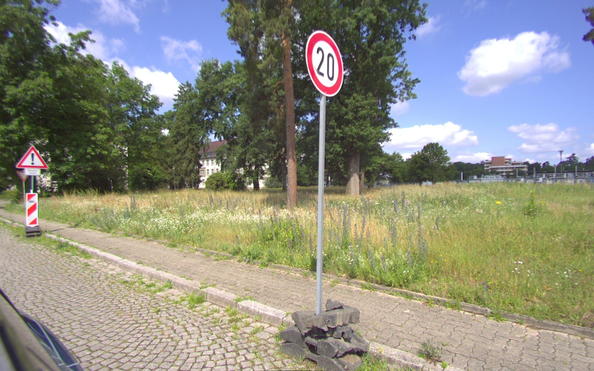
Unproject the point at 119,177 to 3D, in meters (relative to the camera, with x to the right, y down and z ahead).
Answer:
(-18.81, -0.76, 33.62)

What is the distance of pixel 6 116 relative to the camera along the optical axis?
22721mm

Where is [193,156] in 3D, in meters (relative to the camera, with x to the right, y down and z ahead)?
(-21.57, -5.98, 67.59)

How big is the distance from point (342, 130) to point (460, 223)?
19482 mm

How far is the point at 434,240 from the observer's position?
6.25 m

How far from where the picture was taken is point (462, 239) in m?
6.15

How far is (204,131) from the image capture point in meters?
57.9

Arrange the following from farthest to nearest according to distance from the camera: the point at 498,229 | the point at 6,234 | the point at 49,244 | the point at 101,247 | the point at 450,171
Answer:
the point at 450,171 > the point at 6,234 > the point at 49,244 > the point at 101,247 > the point at 498,229

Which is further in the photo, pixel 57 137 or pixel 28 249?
pixel 57 137

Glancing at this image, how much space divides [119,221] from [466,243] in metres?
10.1

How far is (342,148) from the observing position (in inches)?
1129

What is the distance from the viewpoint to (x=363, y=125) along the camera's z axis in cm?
2667

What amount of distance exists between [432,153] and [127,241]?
79.5 meters

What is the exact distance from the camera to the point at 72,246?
8414 mm

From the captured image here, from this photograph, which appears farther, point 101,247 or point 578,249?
point 101,247

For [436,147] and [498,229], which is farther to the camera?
[436,147]

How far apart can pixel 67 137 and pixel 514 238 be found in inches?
1433

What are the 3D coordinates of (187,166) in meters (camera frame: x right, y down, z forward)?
(-22.58, -3.81, 66.38)

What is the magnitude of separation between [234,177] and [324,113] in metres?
47.1

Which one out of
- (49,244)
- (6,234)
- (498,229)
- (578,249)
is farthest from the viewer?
(6,234)

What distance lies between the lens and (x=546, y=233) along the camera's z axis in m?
6.85

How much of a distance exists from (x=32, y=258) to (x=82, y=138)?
23121mm

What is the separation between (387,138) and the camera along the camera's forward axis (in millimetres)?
30552
